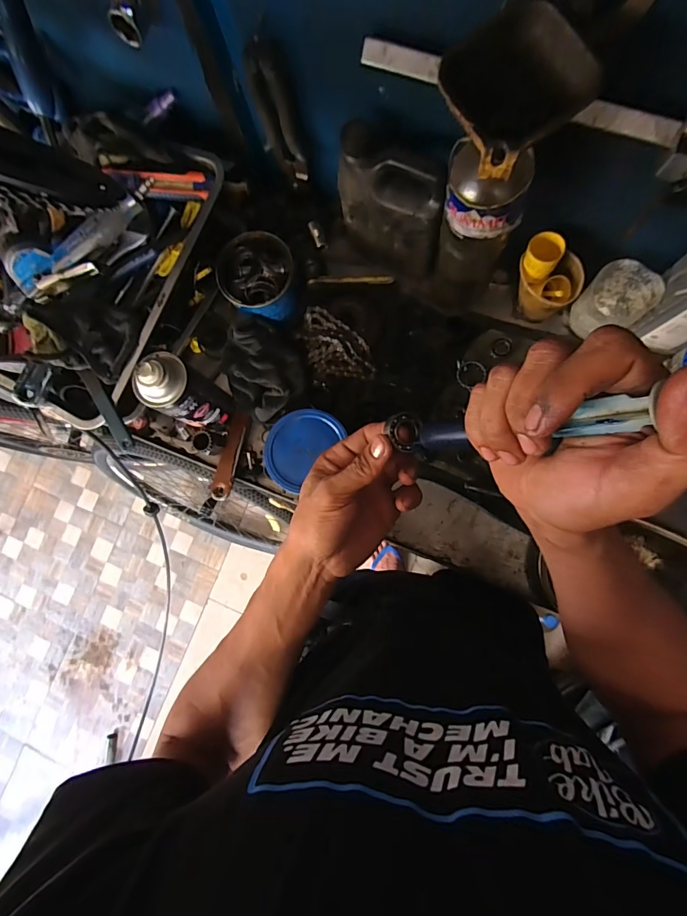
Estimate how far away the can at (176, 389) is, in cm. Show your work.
Edge pixels: (138, 362), (224, 424)
Actual size ≈ 12.7 cm
Size in the image = √((224 − 138)² + (424 − 362)²) = 106 px
Focal length ≈ 420 px
Depth = focal length × actual size ÷ size in the image = 420 × 12.7 ÷ 106 = 50.3 cm
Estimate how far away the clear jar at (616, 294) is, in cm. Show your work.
Edge pixels: (642, 263), (579, 338)
Actual size ≈ 12.2 cm
Size in the image = √((642 − 579)² + (338 − 263)²) = 98 px
Depth = focal length × actual size ÷ size in the image = 420 × 12.2 ÷ 98 = 52.3 cm
